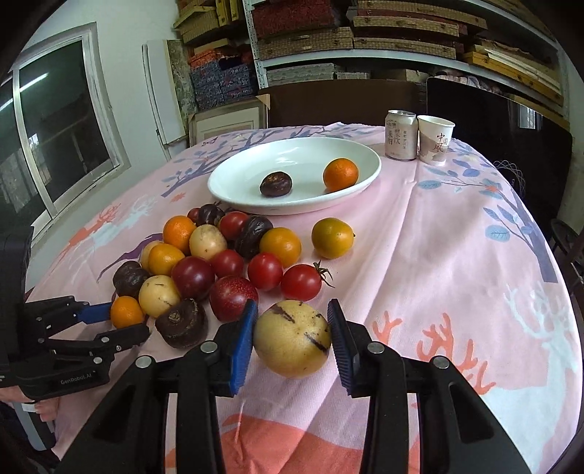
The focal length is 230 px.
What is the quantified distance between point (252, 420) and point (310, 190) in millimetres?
271

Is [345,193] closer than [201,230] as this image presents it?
No

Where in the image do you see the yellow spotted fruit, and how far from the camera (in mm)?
(292, 338), 97 mm

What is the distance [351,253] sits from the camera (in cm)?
20.9

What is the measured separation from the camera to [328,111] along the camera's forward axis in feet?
3.39

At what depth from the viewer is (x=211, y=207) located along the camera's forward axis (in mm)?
244

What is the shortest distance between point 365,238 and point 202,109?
173.0 centimetres

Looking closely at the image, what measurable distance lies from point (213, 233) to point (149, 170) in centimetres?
145.1

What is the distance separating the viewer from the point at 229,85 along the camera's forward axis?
1.19m

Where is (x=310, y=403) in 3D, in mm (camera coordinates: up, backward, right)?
(-95, -114, 10)

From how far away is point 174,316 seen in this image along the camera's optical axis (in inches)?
6.22

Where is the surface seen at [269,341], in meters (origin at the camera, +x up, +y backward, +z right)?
(-0.043, -0.097, -0.011)

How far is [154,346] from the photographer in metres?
0.16

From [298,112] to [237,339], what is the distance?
4.222 ft

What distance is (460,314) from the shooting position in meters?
0.14

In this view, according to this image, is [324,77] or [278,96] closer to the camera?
[324,77]

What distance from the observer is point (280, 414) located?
11.0cm

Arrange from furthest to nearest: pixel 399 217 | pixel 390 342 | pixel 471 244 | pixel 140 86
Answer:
pixel 140 86, pixel 399 217, pixel 471 244, pixel 390 342

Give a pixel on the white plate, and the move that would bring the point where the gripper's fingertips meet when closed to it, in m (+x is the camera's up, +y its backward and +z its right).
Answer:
[234,171], offset (0.168, -0.231, -0.102)
